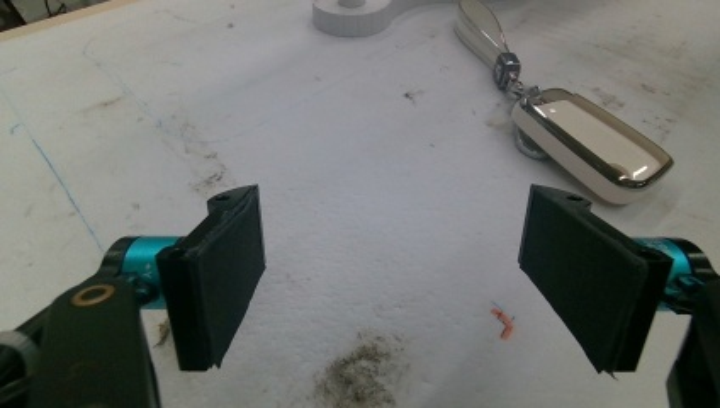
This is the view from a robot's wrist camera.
Prompt: Locate a key fob and estimate the distance from the camera (meters).
Response: (588, 143), 0.166 meters

Prompt: Which of point (372, 221) or point (498, 41) is the shorter distance from the camera?
Response: Point (372, 221).

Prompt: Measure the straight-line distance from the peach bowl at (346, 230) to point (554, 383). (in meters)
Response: I can't tell, because I don't see any peach bowl.

Prompt: please estimate depth for point (707, 186)
(in meters)
Response: Around 0.173 meters.

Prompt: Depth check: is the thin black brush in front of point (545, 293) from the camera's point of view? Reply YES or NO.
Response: No thin black brush in view, so I can't say.

